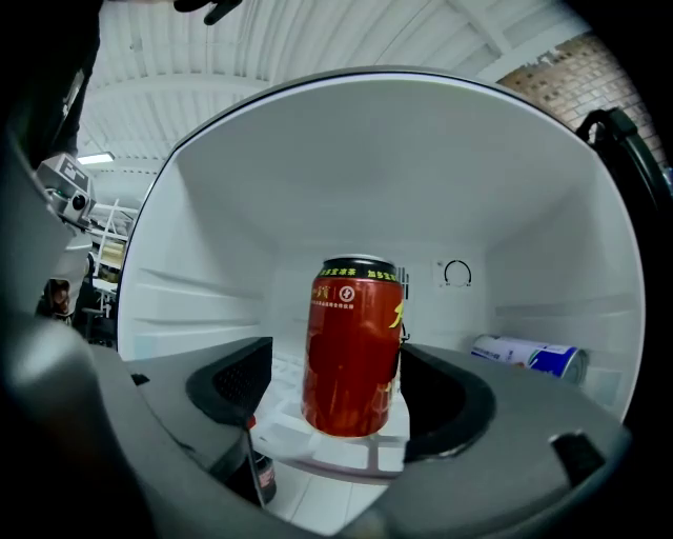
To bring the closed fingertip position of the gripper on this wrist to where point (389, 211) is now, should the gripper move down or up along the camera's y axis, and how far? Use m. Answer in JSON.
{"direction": "up", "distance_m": 0.110}

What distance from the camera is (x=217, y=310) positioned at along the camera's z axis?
15.3cm

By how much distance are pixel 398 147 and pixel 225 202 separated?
0.592 ft

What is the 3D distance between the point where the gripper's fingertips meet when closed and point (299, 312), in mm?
161

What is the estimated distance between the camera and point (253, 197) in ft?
0.51

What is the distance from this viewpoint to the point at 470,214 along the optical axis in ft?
0.45

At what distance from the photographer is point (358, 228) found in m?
0.20

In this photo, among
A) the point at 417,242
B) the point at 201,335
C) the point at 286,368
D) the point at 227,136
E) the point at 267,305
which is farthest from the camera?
the point at 267,305

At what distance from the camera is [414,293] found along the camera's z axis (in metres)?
0.23

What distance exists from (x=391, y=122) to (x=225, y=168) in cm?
14.2

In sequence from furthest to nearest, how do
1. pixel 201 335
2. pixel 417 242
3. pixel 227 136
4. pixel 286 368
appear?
pixel 417 242 → pixel 286 368 → pixel 201 335 → pixel 227 136

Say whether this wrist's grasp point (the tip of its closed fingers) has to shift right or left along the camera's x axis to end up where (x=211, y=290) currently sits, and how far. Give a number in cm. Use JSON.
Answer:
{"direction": "left", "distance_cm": 12.8}

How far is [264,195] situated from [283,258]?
0.13m

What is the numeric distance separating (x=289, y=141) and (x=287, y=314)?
23.8 cm

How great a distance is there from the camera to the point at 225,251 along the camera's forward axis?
0.16 m

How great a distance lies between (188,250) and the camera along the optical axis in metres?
0.12

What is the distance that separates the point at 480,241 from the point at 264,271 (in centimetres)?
32.9

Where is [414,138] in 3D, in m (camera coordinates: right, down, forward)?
(0.054, -0.085, 0.083)

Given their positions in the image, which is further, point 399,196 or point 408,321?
point 408,321

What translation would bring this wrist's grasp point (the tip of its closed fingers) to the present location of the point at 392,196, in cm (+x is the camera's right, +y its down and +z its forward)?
(6.2, -11.8, 3.2)

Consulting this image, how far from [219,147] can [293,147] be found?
0.07 meters

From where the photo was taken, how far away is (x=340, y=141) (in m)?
0.10

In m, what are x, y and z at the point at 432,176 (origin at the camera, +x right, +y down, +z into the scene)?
(0.080, -0.073, 0.109)

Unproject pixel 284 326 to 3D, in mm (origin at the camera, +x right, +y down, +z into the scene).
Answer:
(-84, 103, 247)

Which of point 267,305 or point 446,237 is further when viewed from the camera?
point 267,305

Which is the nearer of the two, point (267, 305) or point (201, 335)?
point (201, 335)

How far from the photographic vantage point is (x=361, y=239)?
0.22 meters
